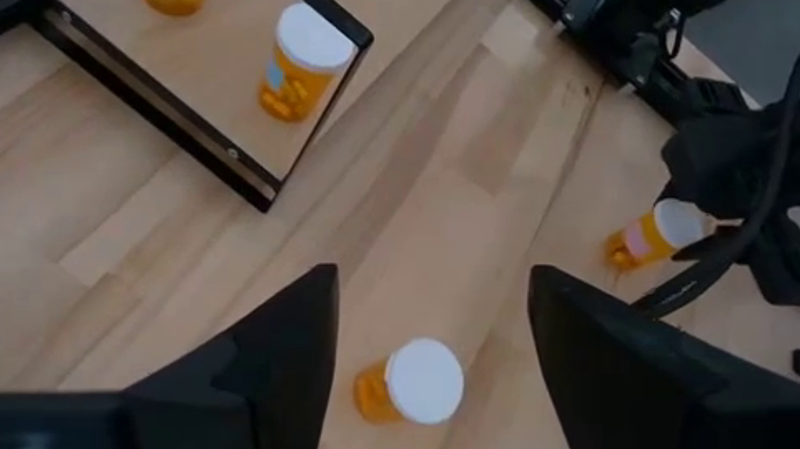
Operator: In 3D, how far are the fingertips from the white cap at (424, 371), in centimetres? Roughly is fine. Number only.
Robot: 20
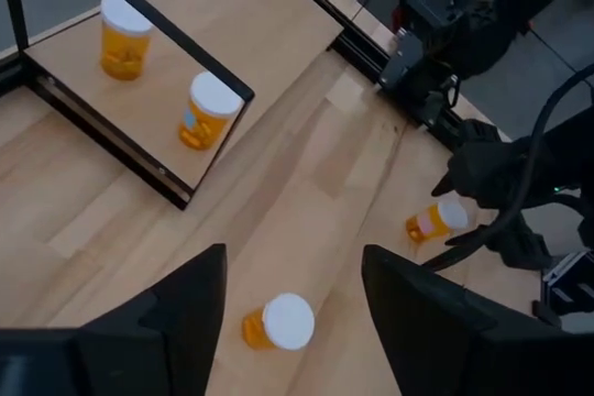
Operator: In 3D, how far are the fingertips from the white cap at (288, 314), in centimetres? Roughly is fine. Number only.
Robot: 20
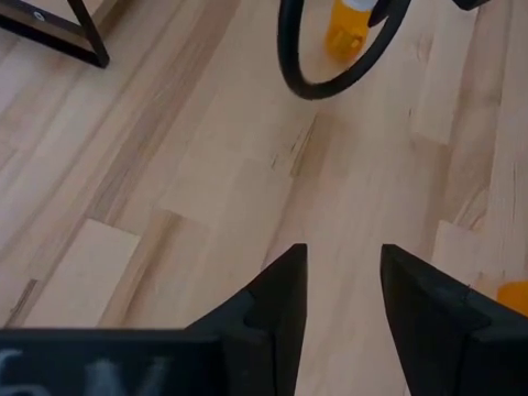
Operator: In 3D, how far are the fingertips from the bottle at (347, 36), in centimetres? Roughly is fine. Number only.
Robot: 28
